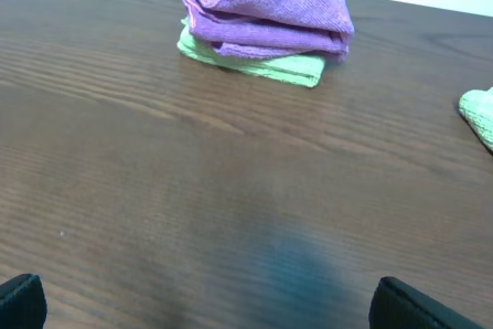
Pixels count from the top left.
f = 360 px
gripper pushed 10 cm where it points... still short of the purple cloth seen at (x=269, y=12)?
A. No
B. Yes
Answer:
B.
If you want to line up with the purple cloth seen at (x=269, y=12), is it a left or a right move?
A. right
B. left
Answer:
A.
Self-check: in my camera frame, up or down to aim at the purple cloth seen at (x=269, y=12)?
A. up
B. down
Answer:
A.
